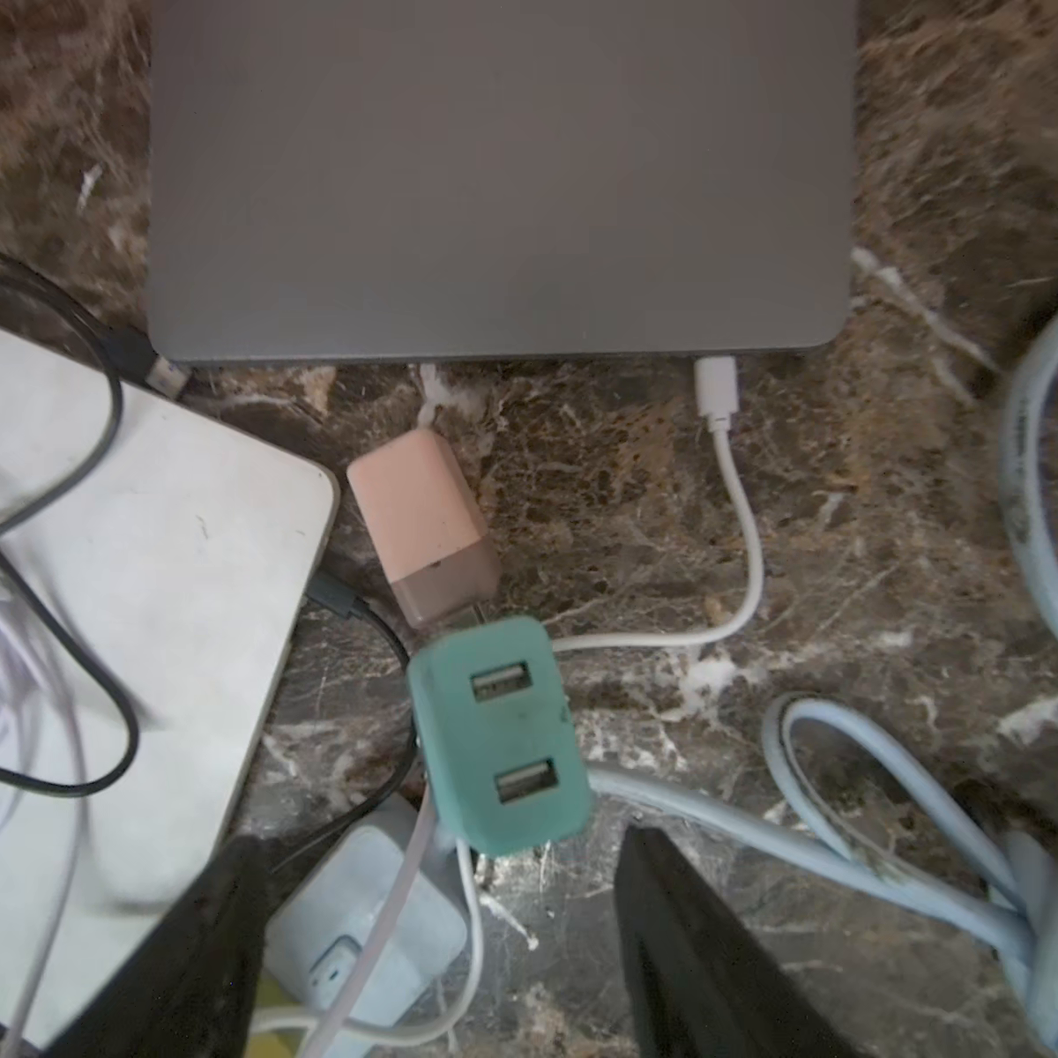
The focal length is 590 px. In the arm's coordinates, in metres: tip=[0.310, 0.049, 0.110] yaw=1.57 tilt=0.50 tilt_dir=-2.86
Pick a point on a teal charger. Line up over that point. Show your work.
Teal charger: pixel (497, 736)
Where the gripper would land: (479, 750)
Gap right in the image ≈ 0.004 m
Gap up in the image ≈ 0.003 m
Image right, in the arm's axes = (cos(yaw), sin(yaw)) = (cos(1.57), sin(1.57)) = (0.001, 1.000)
Image up, in the arm's axes = (-sin(yaw), cos(yaw)) = (-1.000, 0.001)
Move = gap right × image right + gap up × image up = 0.004 × (0.001, 1.000) + 0.003 × (-1.000, 0.001) = (-0.003, 0.004) m
Goal = tip + move = (0.310, 0.049) + (-0.003, 0.004) = (0.307, 0.053) m
Length of the move = √((-0.003)² + 0.004²) = 0.005 m
Lined up before moving (within 0.02 m)? 0.005 < 0.02, so yes
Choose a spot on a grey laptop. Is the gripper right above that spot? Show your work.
Grey laptop: pixel (444, 178)
Where the gripper would land: (479, 750)
Gap right in the image ≈ -0.015 m
Gap up in the image ≈ 0.151 m
Image right, in the arm's axes = (cos(yaw), sin(yaw)) = (cos(1.57), sin(1.57)) = (0.001, 1.000)
Image up, in the arm's axes = (-sin(yaw), cos(yaw)) = (-1.000, 0.001)
Move = gap right × image right + gap up × image up = -0.015 × (0.001, 1.000) + 0.151 × (-1.000, 0.001) = (-0.151, -0.015) m
Goal = tip + move = (0.310, 0.049) + (-0.151, -0.015) = (0.159, 0.034) m
Length of the move = √((-0.151)² + (-0.015)²) = 0.152 m
Lined up (within 0.02 m)? 0.152 ≥ 0.02, so no
